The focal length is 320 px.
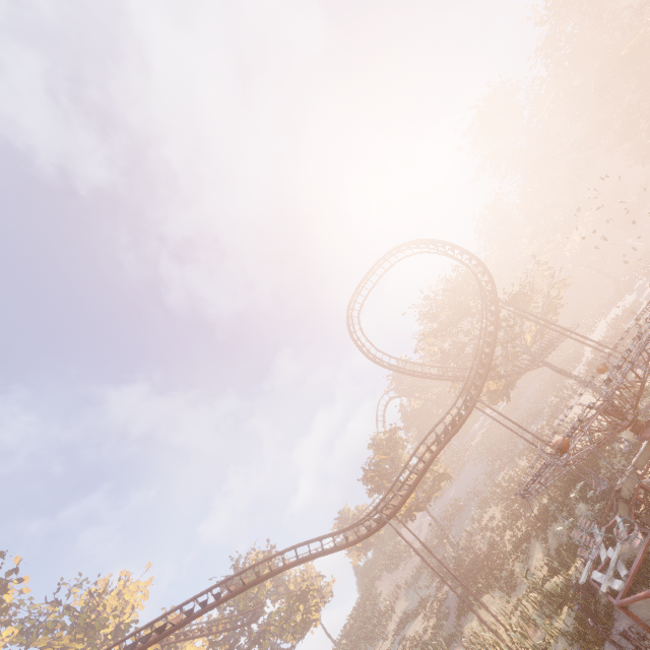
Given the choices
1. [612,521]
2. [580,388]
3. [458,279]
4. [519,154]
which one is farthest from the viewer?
[519,154]

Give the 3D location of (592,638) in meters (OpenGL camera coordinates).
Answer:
(9.10, -10.66, -11.05)

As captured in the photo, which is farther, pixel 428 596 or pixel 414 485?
pixel 428 596

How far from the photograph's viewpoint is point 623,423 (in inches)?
498

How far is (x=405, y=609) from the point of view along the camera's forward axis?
135 ft

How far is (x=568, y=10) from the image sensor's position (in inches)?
1957

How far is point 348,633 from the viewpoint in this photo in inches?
1970

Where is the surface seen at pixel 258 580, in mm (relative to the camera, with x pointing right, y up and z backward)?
(-4375, -16799, -21375)

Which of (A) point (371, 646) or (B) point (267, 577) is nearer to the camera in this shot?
(B) point (267, 577)

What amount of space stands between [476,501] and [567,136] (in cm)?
6029

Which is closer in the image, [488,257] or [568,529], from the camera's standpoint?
[568,529]

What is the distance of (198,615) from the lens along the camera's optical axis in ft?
66.8

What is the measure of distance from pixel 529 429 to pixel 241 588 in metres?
44.8

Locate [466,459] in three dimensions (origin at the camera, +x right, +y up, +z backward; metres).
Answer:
(29.59, -28.10, -67.88)

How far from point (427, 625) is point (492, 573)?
1159cm

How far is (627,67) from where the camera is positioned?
44688mm

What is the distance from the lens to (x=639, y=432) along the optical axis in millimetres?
12320

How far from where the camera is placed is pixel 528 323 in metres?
40.0

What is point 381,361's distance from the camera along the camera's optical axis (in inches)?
1262

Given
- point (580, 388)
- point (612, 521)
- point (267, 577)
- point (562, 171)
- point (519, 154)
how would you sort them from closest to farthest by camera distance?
point (612, 521)
point (267, 577)
point (580, 388)
point (562, 171)
point (519, 154)

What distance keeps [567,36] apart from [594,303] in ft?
167

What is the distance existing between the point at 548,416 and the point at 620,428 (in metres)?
33.7

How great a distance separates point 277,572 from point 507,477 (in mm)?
33595
